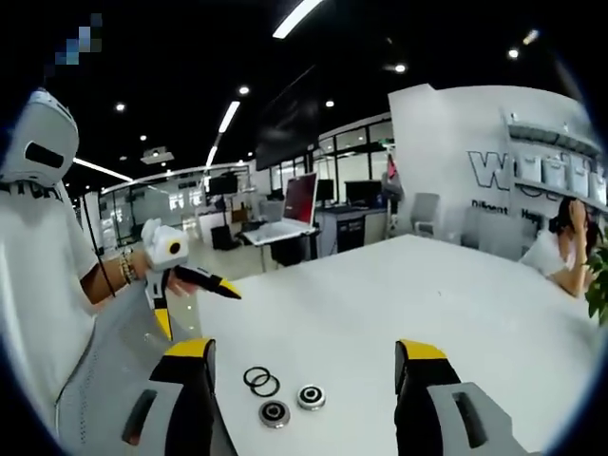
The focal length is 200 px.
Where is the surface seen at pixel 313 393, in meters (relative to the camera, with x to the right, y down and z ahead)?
(0.010, 0.212, 0.226)

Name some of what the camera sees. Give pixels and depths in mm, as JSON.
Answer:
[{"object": "wheels", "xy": [274, 413], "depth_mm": 191}]

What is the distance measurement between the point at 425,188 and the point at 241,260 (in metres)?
2.722

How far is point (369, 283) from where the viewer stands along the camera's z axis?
0.586m

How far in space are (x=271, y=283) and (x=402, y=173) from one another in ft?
7.621

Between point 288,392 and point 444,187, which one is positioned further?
point 444,187

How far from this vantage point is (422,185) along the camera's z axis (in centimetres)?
202.9

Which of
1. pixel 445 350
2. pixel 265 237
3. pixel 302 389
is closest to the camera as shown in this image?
pixel 302 389

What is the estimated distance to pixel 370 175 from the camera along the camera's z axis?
343.7cm

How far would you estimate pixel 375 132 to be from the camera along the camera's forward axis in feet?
10.096

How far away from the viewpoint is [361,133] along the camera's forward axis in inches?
130.61

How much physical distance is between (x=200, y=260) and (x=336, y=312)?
124.28 inches

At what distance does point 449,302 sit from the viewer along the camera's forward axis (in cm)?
41.8

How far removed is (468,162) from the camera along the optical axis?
151.6cm

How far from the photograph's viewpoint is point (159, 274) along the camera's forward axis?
261mm

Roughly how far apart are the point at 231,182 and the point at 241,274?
185.4 cm

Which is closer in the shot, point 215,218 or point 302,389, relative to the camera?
point 302,389

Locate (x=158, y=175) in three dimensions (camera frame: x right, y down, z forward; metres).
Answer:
(-4.035, -1.877, 4.168)
